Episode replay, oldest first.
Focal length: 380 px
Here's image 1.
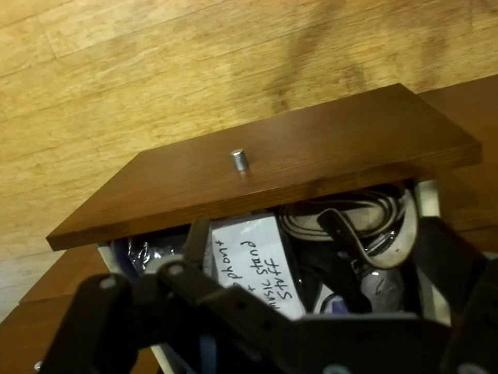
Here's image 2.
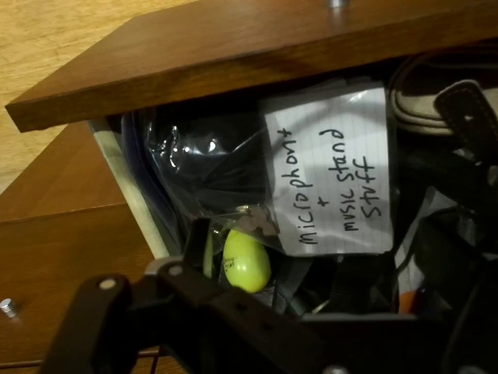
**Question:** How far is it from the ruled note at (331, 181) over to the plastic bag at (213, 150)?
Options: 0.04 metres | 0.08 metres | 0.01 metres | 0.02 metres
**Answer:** 0.08 metres

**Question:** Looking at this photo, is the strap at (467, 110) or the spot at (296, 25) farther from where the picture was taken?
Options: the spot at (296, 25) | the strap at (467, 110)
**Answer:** the strap at (467, 110)

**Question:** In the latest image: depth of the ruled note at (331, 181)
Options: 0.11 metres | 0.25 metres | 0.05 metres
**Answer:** 0.25 metres

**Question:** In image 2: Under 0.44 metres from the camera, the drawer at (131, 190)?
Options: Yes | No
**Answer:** Yes

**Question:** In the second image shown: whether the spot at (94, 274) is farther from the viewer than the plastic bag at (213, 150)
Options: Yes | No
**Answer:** Yes

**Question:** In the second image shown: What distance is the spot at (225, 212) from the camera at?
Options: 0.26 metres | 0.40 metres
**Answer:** 0.26 metres

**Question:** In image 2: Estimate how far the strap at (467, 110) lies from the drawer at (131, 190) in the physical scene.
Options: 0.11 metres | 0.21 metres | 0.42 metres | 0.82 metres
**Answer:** 0.21 metres

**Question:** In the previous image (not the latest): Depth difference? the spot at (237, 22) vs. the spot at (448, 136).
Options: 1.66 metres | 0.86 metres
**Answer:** 0.86 metres

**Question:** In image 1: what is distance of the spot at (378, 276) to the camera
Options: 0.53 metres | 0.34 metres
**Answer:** 0.34 metres

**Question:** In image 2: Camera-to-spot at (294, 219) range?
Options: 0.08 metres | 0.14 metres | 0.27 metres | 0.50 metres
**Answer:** 0.27 metres

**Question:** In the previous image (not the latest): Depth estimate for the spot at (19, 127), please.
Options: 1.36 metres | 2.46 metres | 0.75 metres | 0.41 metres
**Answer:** 1.36 metres

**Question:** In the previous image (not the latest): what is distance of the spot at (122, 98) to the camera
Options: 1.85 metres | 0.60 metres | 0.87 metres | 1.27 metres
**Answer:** 1.27 metres

